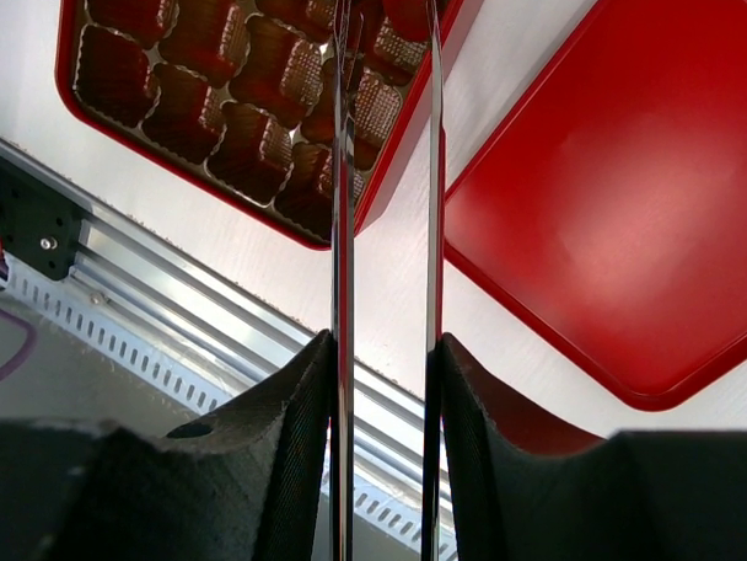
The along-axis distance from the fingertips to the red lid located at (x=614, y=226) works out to 11.1 centimetres.
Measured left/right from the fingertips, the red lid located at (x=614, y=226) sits 12.2 centimetres to the right.
